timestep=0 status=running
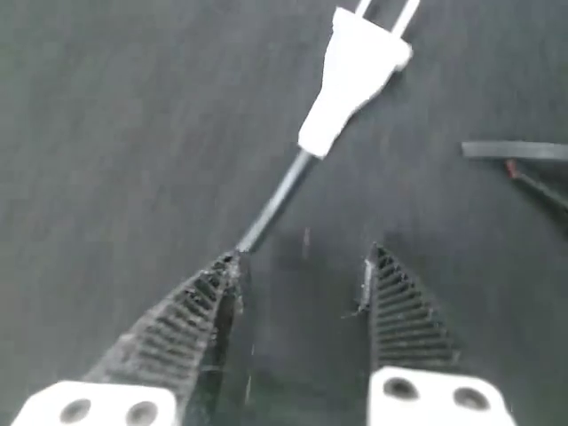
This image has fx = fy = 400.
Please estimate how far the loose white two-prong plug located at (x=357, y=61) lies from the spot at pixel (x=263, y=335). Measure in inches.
3.9 inches.
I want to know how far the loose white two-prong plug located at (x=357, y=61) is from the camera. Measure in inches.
5.2 inches.
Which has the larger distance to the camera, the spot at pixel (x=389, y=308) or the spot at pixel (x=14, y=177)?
The spot at pixel (x=14, y=177).
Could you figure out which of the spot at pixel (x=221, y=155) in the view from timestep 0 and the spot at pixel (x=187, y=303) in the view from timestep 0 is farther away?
The spot at pixel (x=221, y=155) in the view from timestep 0.
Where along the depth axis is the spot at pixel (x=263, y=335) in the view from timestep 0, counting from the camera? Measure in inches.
5.7 inches.
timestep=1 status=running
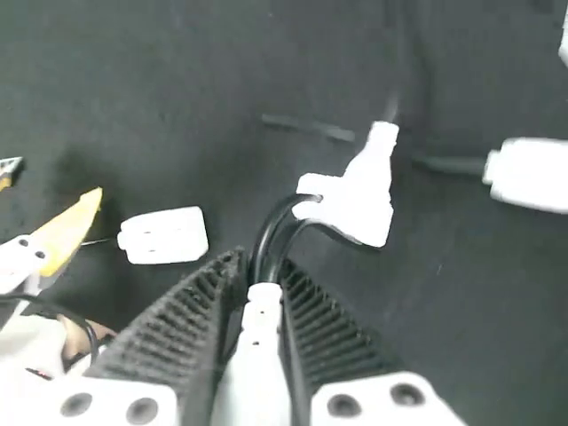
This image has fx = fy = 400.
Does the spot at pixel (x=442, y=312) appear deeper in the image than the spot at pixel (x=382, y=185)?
Yep.
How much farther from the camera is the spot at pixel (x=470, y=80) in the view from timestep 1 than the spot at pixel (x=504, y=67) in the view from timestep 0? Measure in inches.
3.7 inches.
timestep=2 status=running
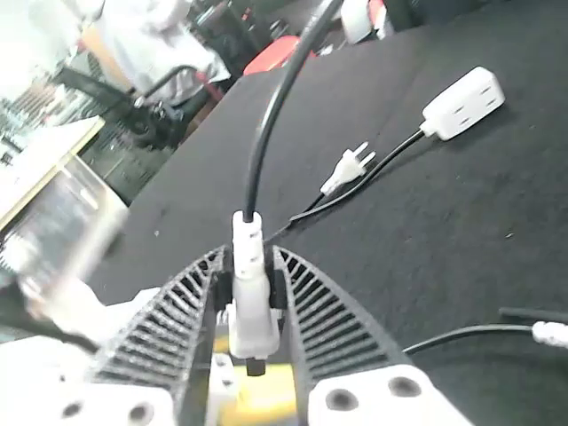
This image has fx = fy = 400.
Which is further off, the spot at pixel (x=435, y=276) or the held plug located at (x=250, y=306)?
The spot at pixel (x=435, y=276).
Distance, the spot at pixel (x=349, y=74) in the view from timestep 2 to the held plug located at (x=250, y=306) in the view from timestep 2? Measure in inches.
17.6 inches.
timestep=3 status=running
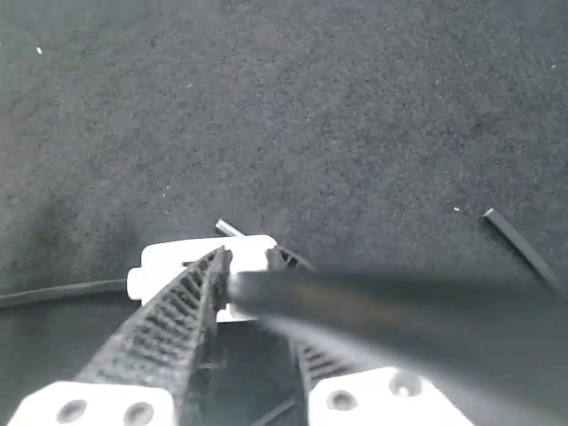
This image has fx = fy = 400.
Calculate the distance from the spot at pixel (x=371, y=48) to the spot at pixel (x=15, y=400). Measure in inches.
8.3 inches.
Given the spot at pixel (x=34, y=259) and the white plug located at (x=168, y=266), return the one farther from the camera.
The spot at pixel (x=34, y=259).
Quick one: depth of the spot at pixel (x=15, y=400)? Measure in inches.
6.0 inches.
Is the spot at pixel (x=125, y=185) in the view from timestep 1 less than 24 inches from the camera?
Yep.
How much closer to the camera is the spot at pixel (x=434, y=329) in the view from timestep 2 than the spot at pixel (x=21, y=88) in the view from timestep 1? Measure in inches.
1.4 inches.
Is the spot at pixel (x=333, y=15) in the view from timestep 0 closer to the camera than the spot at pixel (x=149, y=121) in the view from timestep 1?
Yep.
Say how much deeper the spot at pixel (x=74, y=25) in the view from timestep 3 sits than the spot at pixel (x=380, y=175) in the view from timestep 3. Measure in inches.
1.4 inches.
